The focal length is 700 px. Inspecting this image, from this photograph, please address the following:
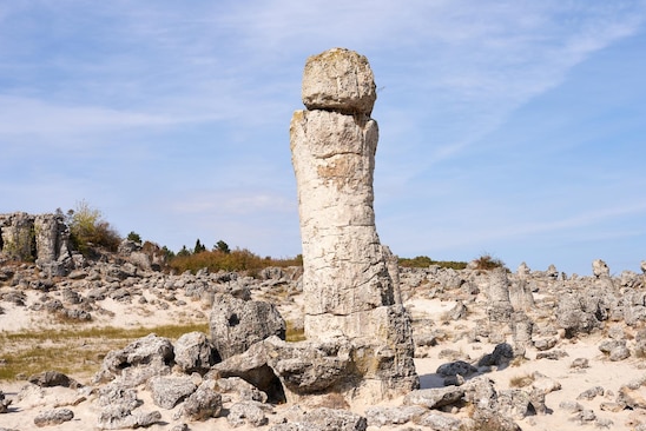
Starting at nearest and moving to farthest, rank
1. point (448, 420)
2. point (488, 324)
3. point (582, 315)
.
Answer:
1. point (448, 420)
2. point (582, 315)
3. point (488, 324)

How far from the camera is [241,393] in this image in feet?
40.0

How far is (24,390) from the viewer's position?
13499 mm

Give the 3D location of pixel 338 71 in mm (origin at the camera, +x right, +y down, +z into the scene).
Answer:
(281, -2563, 12368)

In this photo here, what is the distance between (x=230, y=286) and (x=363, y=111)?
23.3 metres

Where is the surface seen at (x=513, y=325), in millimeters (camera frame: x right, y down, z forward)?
(5178, 2999, 19028)

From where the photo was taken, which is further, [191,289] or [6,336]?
[191,289]

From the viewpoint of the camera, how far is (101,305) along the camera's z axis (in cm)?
3016

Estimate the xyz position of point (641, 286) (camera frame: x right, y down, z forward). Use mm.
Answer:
(14099, 3155, 31040)

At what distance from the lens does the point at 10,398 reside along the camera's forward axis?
13446 mm

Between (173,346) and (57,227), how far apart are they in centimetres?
2446

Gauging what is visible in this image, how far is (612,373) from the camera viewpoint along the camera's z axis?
1436 centimetres

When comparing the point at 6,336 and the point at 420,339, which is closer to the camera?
the point at 420,339

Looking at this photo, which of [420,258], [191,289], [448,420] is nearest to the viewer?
[448,420]

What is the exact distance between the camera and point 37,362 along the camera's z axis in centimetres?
1962

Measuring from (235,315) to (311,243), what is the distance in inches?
103

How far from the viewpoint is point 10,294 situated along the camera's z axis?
2921cm

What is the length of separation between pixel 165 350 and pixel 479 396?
6.63 m

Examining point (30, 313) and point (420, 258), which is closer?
point (30, 313)

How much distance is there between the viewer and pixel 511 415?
1135 cm

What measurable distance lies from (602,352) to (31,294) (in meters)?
24.1

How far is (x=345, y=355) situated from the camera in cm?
1151

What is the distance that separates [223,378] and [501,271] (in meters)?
12.3
